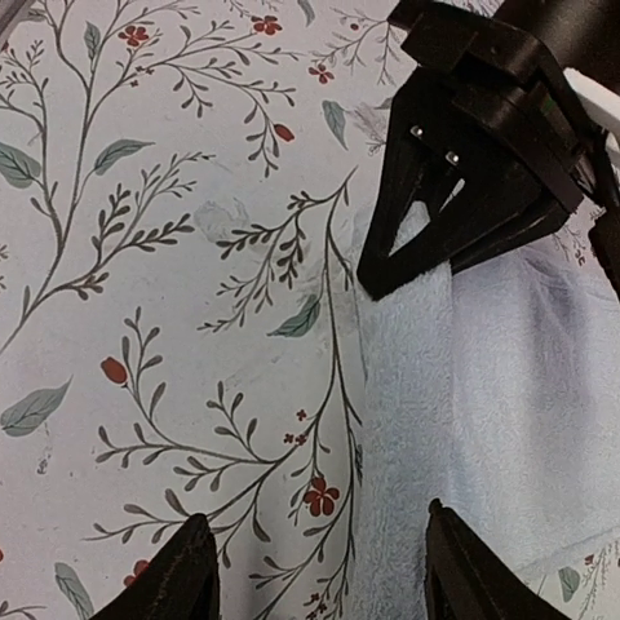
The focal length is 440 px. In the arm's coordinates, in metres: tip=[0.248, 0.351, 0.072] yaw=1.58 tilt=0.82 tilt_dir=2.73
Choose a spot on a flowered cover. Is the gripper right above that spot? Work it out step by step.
Flowered cover: pixel (131, 361)
Going straight down, the gripper lands at: (249, 497)
Offset right in the image ≈ -0.045 m
Offset up in the image ≈ 0.048 m
Image right, in the arm's axes = (cos(yaw), sin(yaw)) = (cos(1.58), sin(1.58)) = (-0.009, 1.000)
Image up, in the arm's axes = (-sin(yaw), cos(yaw)) = (-1.000, -0.009)
Move = offset right × image right + offset up × image up = -0.045 × (-0.009, 1.000) + 0.048 × (-1.000, -0.009) = (-0.048, -0.045) m
Goal = tip + move = (0.248, 0.351) + (-0.048, -0.045) = (0.200, 0.306) m
Length of the move = √((-0.048)² + (-0.045)²) = 0.066 m
Lined up (within 0.02 m)? 0.066 ≥ 0.02, so no
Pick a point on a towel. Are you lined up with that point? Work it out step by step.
Towel: pixel (513, 407)
Going straight down, the gripper lands at: (249, 497)
Offset right in the image ≈ 0.126 m
Offset up in the image ≈ 0.031 m
Image right, in the arm's axes = (cos(yaw), sin(yaw)) = (cos(1.58), sin(1.58)) = (-0.009, 1.000)
Image up, in the arm's axes = (-sin(yaw), cos(yaw)) = (-1.000, -0.009)
Move = offset right × image right + offset up × image up = 0.126 × (-0.009, 1.000) + 0.031 × (-1.000, -0.009) = (-0.032, 0.126) m
Goal = tip + move = (0.248, 0.351) + (-0.032, 0.126) = (0.216, 0.477) m
Length of the move = √((-0.032)² + 0.126²) = 0.130 m
Lined up (within 0.02 m)? 0.130 ≥ 0.02, so no
